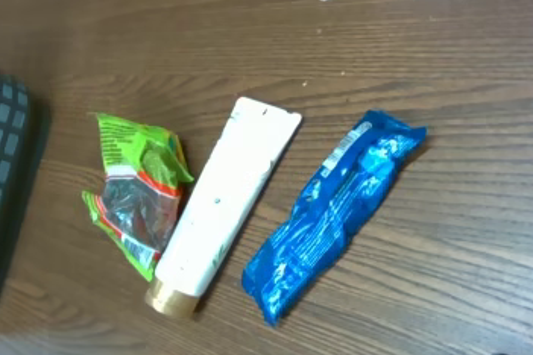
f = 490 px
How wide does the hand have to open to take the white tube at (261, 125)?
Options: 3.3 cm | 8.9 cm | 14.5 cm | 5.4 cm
5.4 cm
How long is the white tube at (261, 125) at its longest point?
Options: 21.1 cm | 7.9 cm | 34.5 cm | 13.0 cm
21.1 cm
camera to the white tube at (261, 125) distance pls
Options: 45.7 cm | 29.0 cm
45.7 cm
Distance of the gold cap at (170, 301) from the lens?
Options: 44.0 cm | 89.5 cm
44.0 cm
